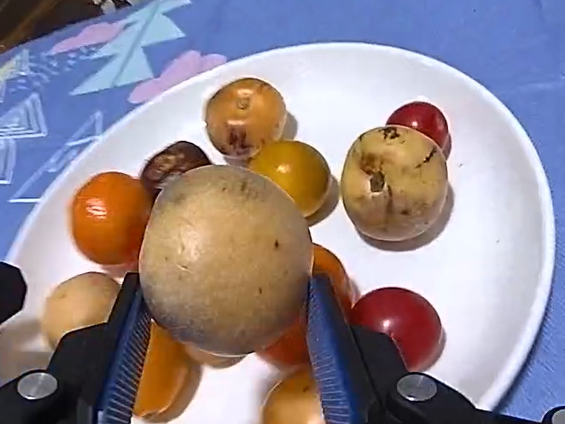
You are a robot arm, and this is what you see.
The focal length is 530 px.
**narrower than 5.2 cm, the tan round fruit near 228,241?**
yes

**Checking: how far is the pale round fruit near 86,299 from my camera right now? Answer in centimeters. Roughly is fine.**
around 22 cm

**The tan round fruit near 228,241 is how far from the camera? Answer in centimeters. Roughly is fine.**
around 12 cm

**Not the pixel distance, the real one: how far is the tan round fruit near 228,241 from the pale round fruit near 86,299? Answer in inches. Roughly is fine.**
around 5 in

